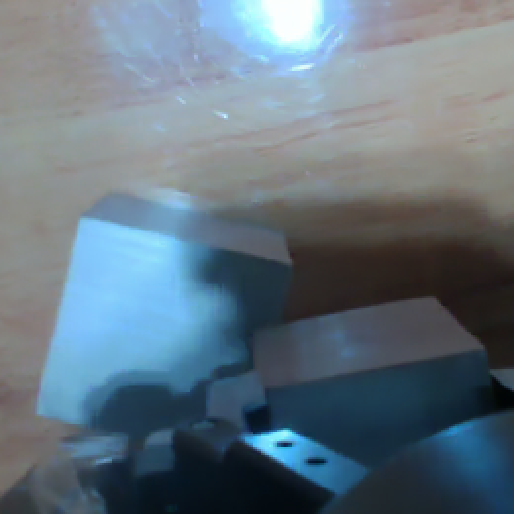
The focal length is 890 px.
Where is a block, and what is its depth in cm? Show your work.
Pixel: (373, 373)
Edge pixels: (270, 407), (484, 361)
Size in the image = sqrt((484 - 270)^2 + (407 - 361)^2) = 219 px
True size ≈ 4.1 cm
Depth = focal length * true size / size in the image = 890 * 4.1 / 219 = 16.7 cm
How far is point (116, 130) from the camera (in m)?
0.297
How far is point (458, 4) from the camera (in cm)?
28.9
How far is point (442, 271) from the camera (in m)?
0.299
